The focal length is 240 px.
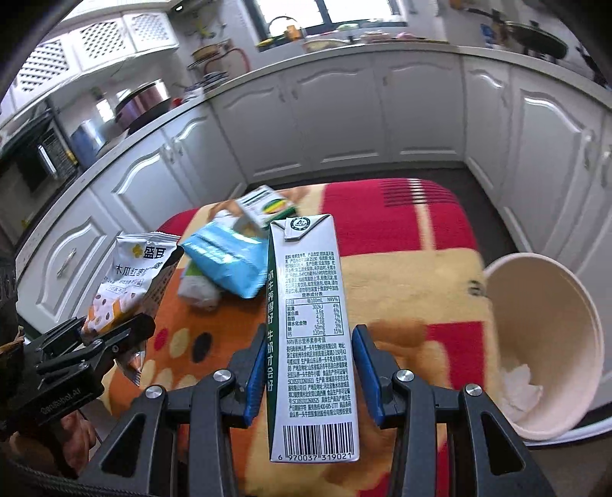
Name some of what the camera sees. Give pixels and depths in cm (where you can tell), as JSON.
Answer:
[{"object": "blanket", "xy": [401, 275], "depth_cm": 20.8}, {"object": "beige paper bucket", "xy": [550, 328]}, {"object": "crumpled white wrapper", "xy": [197, 290], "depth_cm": 23.8}, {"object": "blue packet", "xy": [225, 260], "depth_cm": 23.2}]

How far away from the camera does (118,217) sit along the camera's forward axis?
23.81 inches

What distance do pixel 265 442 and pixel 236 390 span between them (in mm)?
119

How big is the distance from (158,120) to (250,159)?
26.70 inches

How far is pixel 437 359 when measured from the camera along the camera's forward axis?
0.497 ft

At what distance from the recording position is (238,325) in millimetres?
225

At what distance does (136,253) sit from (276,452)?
17.9 centimetres

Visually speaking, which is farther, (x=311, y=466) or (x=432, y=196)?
(x=432, y=196)

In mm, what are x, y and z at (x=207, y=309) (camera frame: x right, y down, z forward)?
(-111, 42, 244)

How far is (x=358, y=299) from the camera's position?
0.206 m

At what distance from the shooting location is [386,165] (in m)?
1.200

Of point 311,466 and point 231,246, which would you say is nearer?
point 311,466

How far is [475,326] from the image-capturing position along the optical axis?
156mm

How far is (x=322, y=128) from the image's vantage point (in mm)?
1090

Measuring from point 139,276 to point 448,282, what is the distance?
0.257m

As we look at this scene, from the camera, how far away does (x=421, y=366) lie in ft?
0.502

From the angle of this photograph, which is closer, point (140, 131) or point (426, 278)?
point (426, 278)

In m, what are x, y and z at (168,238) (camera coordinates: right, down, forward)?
(-0.114, -0.027, 0.168)
